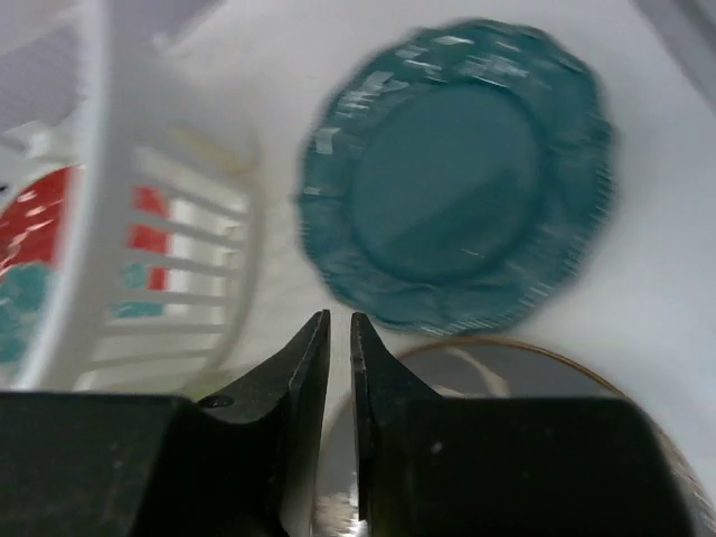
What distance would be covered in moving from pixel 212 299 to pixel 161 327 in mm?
47

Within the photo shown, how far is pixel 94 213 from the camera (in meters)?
0.205

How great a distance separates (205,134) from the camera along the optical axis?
0.297 meters

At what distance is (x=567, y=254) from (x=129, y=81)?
0.250 meters

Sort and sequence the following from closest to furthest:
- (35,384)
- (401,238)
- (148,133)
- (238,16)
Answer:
(35,384), (148,133), (401,238), (238,16)

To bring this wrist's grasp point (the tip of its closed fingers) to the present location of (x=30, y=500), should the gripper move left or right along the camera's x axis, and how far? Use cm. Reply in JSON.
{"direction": "left", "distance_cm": 1.6}

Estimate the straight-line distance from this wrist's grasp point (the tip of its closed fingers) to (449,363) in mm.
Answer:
130

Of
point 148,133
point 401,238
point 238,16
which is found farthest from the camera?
point 238,16

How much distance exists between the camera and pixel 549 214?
0.818 feet

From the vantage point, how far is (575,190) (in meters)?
0.241

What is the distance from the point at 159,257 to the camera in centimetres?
25.7

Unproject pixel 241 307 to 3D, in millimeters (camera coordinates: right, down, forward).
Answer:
(-92, 25, 344)

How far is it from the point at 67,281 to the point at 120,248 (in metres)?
0.030

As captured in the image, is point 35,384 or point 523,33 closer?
point 35,384

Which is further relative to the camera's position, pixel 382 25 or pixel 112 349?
pixel 382 25

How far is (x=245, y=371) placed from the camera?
93 millimetres

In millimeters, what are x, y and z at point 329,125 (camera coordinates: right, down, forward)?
(-21, -110, 322)

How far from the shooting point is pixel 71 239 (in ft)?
0.661

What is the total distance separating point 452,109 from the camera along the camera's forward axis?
291 mm

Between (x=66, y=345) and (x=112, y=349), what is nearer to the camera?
(x=66, y=345)

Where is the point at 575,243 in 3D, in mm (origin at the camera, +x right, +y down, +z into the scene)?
(117, -17, 235)

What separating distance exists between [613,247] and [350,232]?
6.39 inches

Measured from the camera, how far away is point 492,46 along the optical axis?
270mm

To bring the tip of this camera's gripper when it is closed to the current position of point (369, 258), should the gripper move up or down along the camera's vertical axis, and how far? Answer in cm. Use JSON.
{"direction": "up", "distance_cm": 2.8}

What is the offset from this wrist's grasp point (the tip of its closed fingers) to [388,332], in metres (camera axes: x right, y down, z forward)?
(0.027, 0.022, 0.146)

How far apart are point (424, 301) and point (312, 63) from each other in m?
0.227

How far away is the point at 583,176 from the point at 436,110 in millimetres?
107
